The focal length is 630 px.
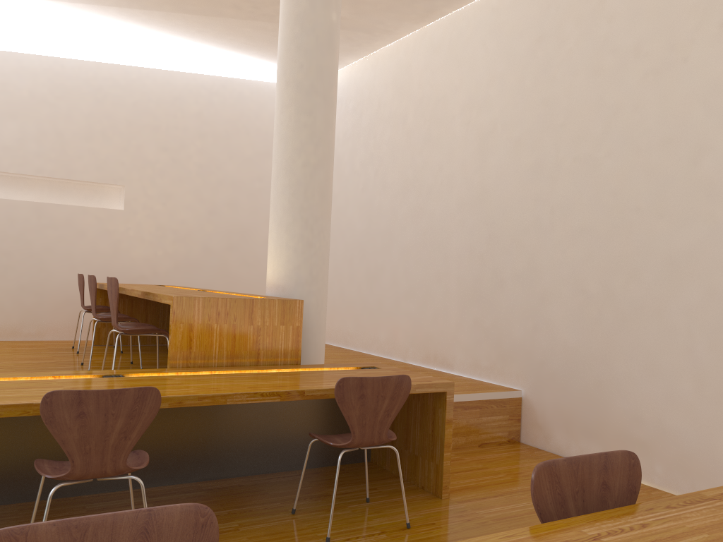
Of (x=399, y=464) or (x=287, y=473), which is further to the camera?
(x=287, y=473)

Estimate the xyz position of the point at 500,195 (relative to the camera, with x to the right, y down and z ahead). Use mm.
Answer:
(1082, -589, 4858)

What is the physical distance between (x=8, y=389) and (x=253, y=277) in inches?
192

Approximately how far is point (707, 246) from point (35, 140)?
19.6 ft

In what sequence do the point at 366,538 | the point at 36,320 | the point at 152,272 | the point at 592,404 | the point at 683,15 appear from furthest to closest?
the point at 152,272, the point at 36,320, the point at 592,404, the point at 683,15, the point at 366,538

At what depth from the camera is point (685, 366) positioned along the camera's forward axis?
3.49 meters

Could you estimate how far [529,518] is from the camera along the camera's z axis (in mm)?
3027

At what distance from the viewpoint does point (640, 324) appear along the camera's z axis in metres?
3.75

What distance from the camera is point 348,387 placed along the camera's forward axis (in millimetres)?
2675

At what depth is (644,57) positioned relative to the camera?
3.81 m

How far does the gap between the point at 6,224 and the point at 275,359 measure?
3997 mm

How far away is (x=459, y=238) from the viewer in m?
5.26

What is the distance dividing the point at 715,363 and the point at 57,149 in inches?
238

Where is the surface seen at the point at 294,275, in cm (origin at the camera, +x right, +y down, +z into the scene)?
(-45, 3, 416)

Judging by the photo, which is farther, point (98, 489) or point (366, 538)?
point (98, 489)

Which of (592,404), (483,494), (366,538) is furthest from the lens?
(592,404)

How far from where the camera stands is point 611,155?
13.1ft

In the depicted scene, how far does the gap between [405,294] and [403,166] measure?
1249mm

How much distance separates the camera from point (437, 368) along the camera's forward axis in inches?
214

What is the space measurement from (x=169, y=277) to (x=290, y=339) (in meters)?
3.67

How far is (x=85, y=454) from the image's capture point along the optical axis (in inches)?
84.6

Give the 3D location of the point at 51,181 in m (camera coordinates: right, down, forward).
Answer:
(-3.22, -0.93, 6.50)

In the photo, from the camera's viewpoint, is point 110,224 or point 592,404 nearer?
point 592,404
